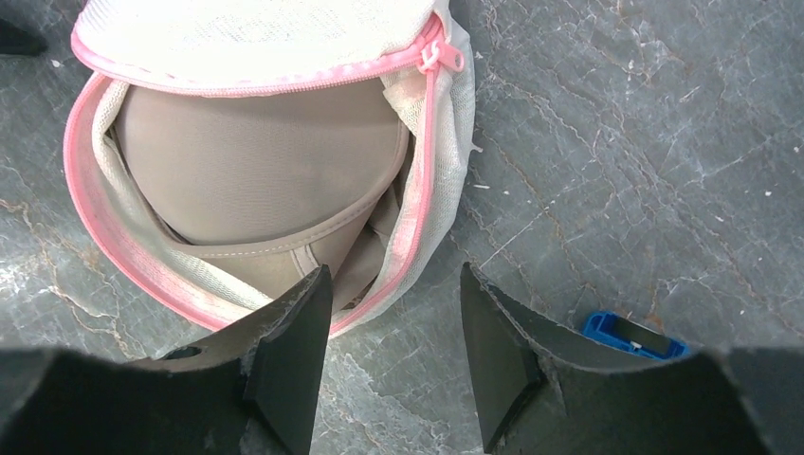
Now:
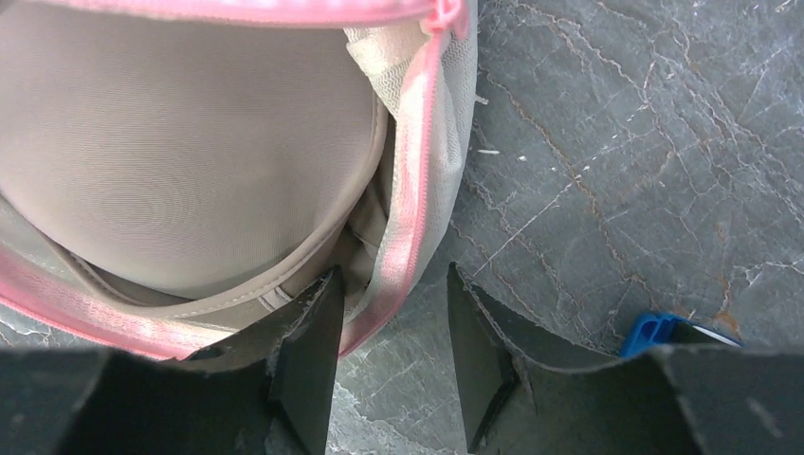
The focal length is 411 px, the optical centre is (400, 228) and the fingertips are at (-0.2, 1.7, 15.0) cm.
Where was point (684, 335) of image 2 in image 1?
[620, 325]
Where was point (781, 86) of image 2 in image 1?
[685, 152]
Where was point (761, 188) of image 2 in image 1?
[675, 222]
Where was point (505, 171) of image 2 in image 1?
[493, 201]
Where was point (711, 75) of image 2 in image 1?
[639, 141]
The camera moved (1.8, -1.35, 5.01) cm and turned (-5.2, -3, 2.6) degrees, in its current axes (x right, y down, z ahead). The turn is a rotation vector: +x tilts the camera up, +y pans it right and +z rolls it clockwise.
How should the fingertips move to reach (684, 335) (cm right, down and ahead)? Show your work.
Match in image 1: (620, 325)
Lens distortion: small
Corrected for the turn = (620, 325) rotated by (5.2, 3, -2.6) degrees = (648, 278)
Parallax in y = 278 - 335 = -57 px
Pixels from centre = 278 - 228 = 50 px
Depth = (focal length * move down - pixels from centre * move ahead) / parallax = (411 * (-1.35) - 50 * 5.01) / (-57) = (-554.85 - 250.5) / (-57) = -805.35 / (-57) = 14.1 cm
Right of the camera ~ 9.9 cm
Down from the camera ~ 3.7 cm
Offset = (right, down, depth) - fingertips = (9.9, 3.7, 14.1) - (-0.2, 1.7, 15.0) = (10.1, 2.0, -0.9) cm
Would the fingertips close on that exact spot? no
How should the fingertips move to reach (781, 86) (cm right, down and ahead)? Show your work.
Match in image 1: (685, 152)
Lens distortion: small
Corrected for the turn = (685, 152) rotated by (5.2, 3, -2.6) degrees = (720, 94)
Parallax in x = 720 - 781 = -61 px
Pixels from centre = 720 - 400 = 320 px
Depth = (focal length * move right - pixels from centre * move ahead) / parallax = (411 * 1.8 - 320 * 5.01) / (-61) = (739.8 - 1603.2) / (-61) = -863.4 / (-61) = 14.2 cm
Right of the camera = (x - centre x) * depth / focal length = (781 - 400) * 14.2 / 411 = 13.2 cm
Down from the camera = (y - centre y) * depth / focal length = (86 - 228) * 14.2 / 411 = -4.9 cm
Offset = (right, down, depth) - fingertips = (13.2, -4.9, 14.2) - (-0.2, 1.7, 15.0) = (13.4, -6.6, -0.8) cm
Would the fingertips close on that exact spot? no
